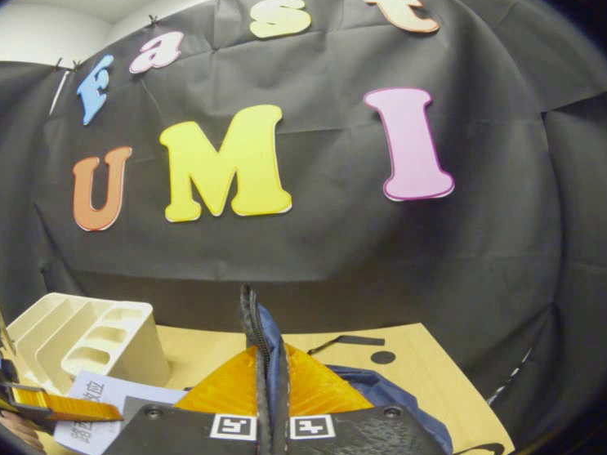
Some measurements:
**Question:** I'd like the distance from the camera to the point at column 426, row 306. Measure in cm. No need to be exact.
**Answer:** Roughly 61 cm.

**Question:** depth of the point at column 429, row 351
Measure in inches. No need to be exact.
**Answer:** Roughly 20 in.

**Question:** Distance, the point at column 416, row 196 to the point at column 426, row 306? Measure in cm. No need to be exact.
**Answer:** Roughly 31 cm.

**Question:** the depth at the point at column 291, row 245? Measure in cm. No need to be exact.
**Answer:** Roughly 62 cm.

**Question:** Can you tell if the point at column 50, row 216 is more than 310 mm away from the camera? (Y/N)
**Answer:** Y.

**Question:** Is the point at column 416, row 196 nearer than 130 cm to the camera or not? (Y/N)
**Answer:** Y.

